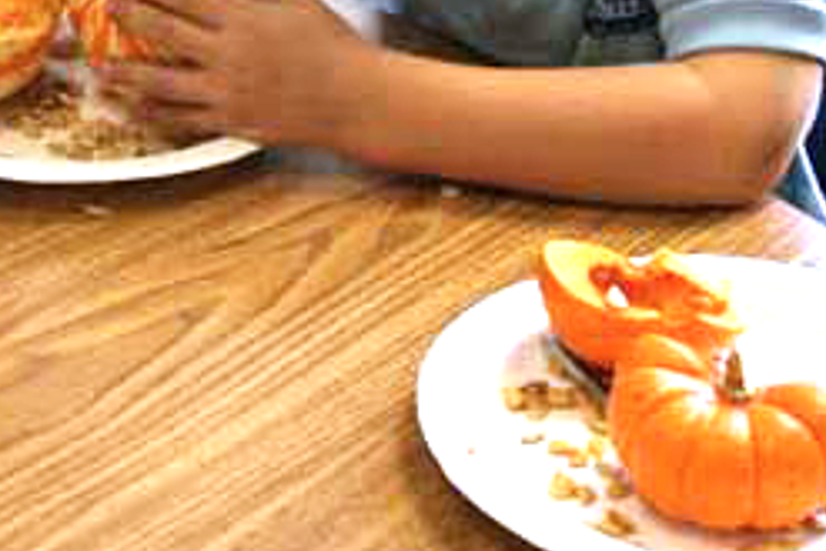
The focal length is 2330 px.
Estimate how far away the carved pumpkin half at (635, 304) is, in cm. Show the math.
Edge pixels: (543, 305), (732, 305)
Real size ≈ 8.0 cm
Size in pixels = 732 - 543 = 189 px
Depth = focal length · real size / size in pixels = 2330 · 8.0 / 189 = 98.6 cm
